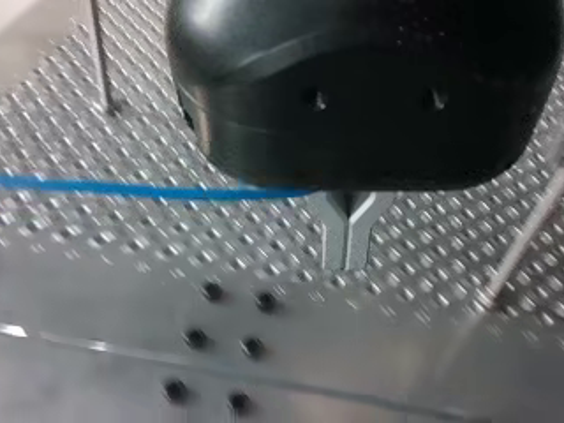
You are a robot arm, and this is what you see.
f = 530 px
Tell me the distance from the camera to the spot at pixel (281, 231). [inches] 13.1 inches
Please identify which of the spot at pixel (74, 339) and the spot at pixel (11, 138) is nearest the camera. The spot at pixel (74, 339)
what is distance between the spot at pixel (96, 244) and the spot at pixel (281, 231)
[inches] 4.3 inches
What's the camera-distance offset of the spot at pixel (157, 140) beyond the spot at pixel (519, 372) (inches)? 4.6 inches
What depth does the camera see the spot at pixel (173, 295) at (inches)? 11.5 inches
